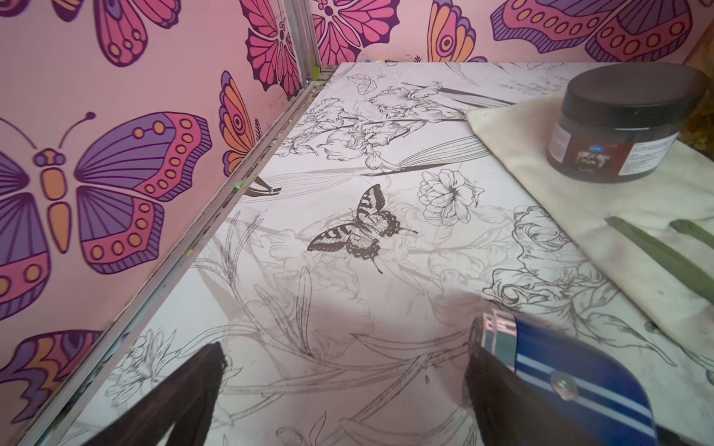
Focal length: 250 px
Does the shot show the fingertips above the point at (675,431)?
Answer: Yes
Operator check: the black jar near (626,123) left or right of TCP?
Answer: Right
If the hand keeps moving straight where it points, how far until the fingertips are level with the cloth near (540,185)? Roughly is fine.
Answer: 13 cm
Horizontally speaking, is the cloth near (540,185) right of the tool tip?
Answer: Yes
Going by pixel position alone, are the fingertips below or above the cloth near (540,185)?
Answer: Below
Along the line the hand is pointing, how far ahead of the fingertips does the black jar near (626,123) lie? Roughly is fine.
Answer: 11 cm
